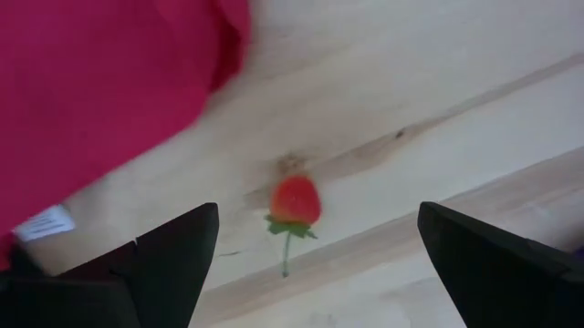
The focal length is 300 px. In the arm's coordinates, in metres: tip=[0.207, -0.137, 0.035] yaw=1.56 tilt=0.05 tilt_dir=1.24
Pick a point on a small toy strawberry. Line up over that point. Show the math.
Small toy strawberry: at (295, 206)
Spot straight below the gripper: (310, 171)
Gap right in the picture: about -0.008 m
Gap up in the picture: about -0.011 m
Picture right, in the arm's axes = (cos(yaw), sin(yaw)) = (cos(1.56), sin(1.56)) = (0.011, 1.000)
Picture up, in the arm's axes = (-sin(yaw), cos(yaw)) = (-1.000, 0.011)
Move = gap right * picture right + gap up * picture up = -0.008 * (0.011, 1.000) + (-0.011) * (-1.000, 0.011) = (0.011, -0.008) m
Target = tip + move = (0.207, -0.137) + (0.011, -0.008) = (0.218, -0.145) m
Distance to move = sqrt(0.011^2 + (-0.008)^2) = 0.014 m
Lined up already (within 0.02 m)? 0.014 < 0.02, so yes
